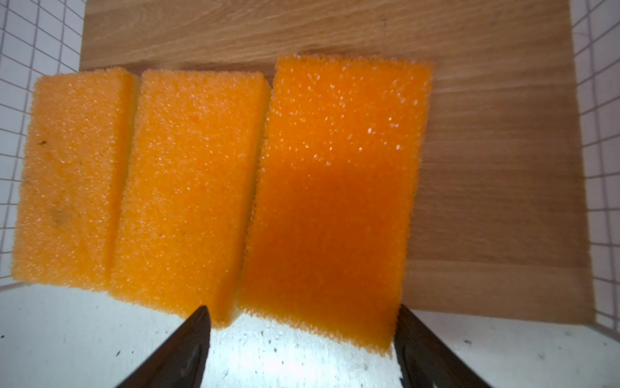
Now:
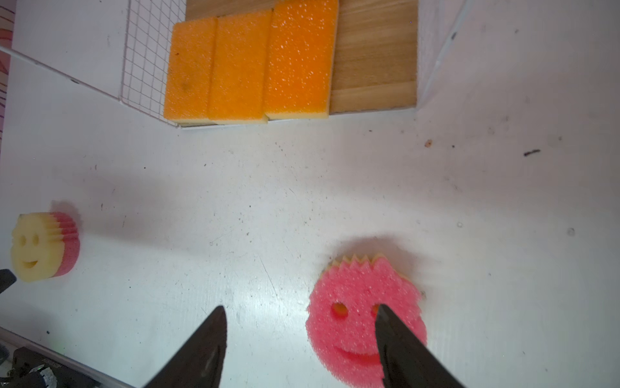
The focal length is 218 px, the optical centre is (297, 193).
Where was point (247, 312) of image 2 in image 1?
out of view
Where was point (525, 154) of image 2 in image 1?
out of view
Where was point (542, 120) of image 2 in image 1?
out of view
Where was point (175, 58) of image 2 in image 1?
[39, 151]
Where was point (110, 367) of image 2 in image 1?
out of view
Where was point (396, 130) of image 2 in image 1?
[526, 349]
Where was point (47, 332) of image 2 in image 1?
out of view
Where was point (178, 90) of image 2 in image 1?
[43, 222]
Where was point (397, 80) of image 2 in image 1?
[544, 261]
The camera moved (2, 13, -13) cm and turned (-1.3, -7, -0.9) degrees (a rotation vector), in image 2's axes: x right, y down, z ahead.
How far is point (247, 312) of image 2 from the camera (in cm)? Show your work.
In image 1: out of view, so can't triangulate
Depth ≈ 26.1 cm
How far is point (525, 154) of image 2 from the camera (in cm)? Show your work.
In image 1: out of view, so can't triangulate
Depth ≈ 18.9 cm
